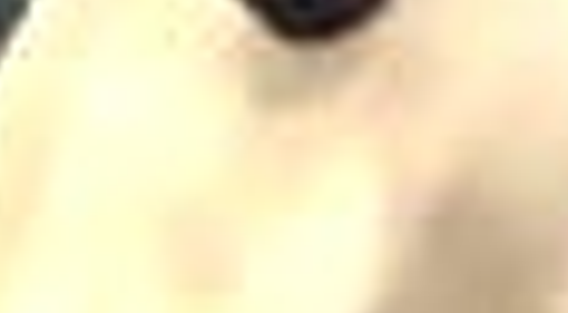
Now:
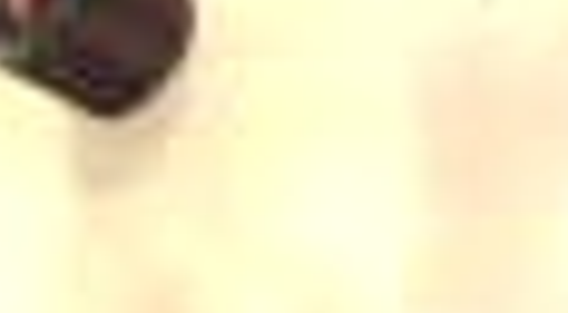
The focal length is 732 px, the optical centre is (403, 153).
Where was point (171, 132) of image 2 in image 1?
[346, 69]
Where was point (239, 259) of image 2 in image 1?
[389, 199]
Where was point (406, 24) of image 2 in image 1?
out of view
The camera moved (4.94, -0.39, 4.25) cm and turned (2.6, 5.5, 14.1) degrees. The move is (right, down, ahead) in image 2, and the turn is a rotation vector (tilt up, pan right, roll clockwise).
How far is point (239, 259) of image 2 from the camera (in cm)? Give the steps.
Match in image 1: (389, 199)
Lens distortion: small
With the camera's turn undone = (389, 199) rotated by (-2.6, -5.5, -14.1) degrees = (335, 243)
Disparity in x = 335 - 239 = 96 px
Pixels from centre = 335 - 403 = -68 px
Depth = (focal length * move right - pixels from centre * move ahead) / disparity = (732 * 4.94 - (-68) * 4.25) / 96 = (3616.08 - (-289)) / 96 = 3905.08 / 96 = 40.7 cm
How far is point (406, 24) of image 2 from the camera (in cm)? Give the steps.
Match in image 1: out of view, so can't triangulate
Estimated depth: about 40.0 cm
